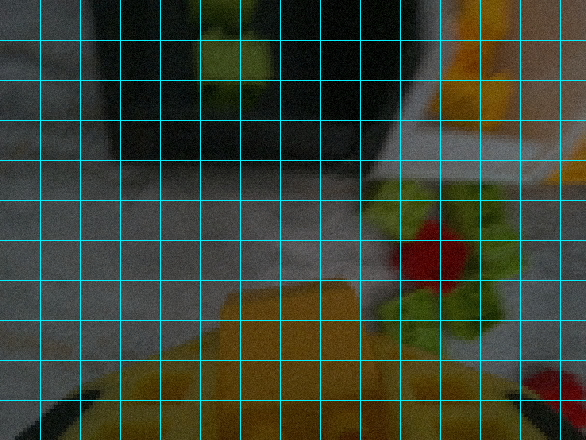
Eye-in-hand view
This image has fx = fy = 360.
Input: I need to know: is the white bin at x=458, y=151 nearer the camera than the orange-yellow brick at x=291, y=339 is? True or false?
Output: False.
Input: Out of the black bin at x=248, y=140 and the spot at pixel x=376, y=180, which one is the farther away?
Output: The spot at pixel x=376, y=180.
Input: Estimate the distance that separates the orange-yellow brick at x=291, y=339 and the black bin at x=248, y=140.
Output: Roughly 10.1 centimetres in a straight line.
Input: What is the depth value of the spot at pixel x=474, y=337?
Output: It's 20.2 centimetres away.
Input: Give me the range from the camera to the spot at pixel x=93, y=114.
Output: Looks like 17.0 centimetres.
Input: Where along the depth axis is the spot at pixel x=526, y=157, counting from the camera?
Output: I'd say 20.8 centimetres.
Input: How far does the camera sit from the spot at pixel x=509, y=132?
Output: The depth is 23.0 centimetres.
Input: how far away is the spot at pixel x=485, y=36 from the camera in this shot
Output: 20.1 centimetres, roughly.
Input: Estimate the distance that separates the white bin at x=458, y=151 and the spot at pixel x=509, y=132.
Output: roughly 6.9 centimetres
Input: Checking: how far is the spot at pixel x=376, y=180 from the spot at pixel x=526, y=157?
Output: Straight line: 8.8 centimetres.
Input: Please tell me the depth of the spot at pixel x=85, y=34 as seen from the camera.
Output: About 17.3 centimetres.
